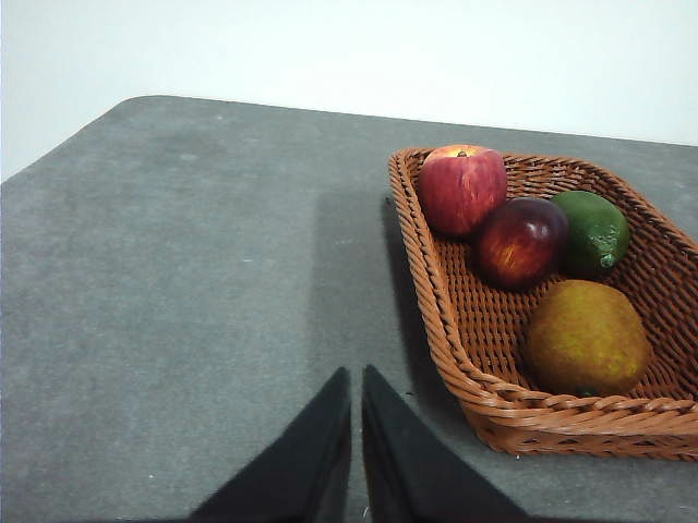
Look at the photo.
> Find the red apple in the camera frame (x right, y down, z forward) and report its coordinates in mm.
(77, -56, 367)
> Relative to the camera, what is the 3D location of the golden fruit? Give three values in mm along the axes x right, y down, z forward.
(115, 38, 250)
